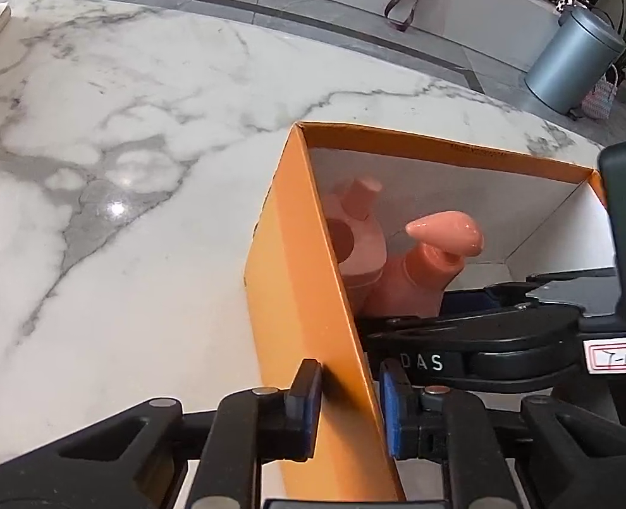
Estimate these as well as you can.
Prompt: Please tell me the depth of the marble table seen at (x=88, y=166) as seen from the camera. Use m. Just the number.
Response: 0.299

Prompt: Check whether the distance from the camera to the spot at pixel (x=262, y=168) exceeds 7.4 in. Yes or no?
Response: yes

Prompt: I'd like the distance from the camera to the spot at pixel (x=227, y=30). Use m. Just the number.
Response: 0.451

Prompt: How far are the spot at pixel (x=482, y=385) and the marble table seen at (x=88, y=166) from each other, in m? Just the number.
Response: 0.282

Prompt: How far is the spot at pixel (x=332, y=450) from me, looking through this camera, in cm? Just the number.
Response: 15.4

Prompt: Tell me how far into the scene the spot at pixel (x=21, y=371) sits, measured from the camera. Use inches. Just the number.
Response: 8.3

